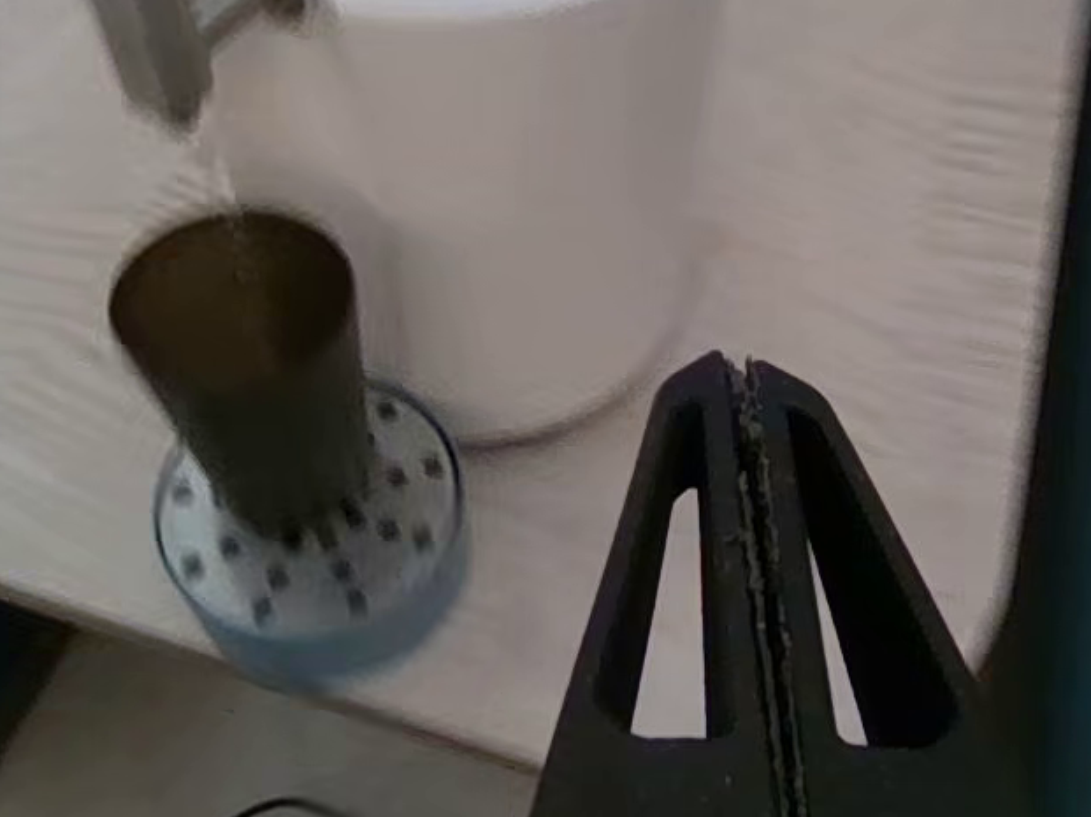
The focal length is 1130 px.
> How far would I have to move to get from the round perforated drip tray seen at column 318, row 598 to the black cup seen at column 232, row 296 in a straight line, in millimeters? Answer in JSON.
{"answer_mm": 118}
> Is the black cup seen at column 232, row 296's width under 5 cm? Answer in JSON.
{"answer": false}
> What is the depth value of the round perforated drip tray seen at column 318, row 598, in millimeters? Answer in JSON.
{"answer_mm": 424}
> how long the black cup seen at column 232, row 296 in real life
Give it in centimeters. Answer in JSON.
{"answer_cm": 11.5}
